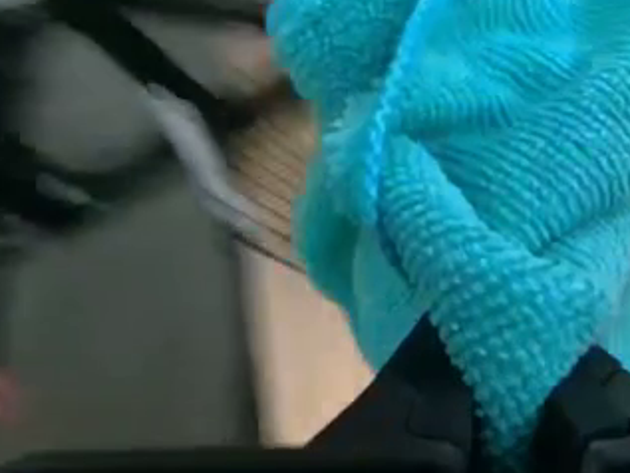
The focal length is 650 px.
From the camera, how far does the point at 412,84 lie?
102mm

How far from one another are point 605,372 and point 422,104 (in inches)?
1.93

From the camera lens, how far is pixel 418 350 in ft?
0.262

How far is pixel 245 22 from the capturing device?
0.644m

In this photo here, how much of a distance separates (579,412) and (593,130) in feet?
0.149

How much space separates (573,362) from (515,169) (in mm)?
30

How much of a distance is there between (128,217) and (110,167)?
8.0 centimetres

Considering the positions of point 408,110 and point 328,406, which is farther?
point 328,406

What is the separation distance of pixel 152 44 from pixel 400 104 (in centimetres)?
60.5

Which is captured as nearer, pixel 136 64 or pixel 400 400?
pixel 400 400

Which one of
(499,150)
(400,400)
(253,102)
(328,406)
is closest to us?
(400,400)

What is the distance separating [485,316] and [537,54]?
0.049 m

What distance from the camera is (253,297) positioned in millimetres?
672

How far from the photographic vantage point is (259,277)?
68.2 cm

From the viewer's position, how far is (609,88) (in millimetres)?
92

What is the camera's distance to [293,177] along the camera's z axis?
0.717m

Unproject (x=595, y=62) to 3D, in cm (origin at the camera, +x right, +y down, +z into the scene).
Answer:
(4.5, -2.8, 9.7)

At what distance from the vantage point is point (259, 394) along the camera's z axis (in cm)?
61.4

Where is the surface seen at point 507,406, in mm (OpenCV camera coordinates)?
(22, 19, 72)

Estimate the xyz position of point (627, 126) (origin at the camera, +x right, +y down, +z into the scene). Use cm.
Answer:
(4.7, -1.6, 9.0)

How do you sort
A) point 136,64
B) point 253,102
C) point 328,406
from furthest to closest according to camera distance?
point 253,102 > point 136,64 > point 328,406

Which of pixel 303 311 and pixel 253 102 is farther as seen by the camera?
pixel 253 102

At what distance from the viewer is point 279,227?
0.696m
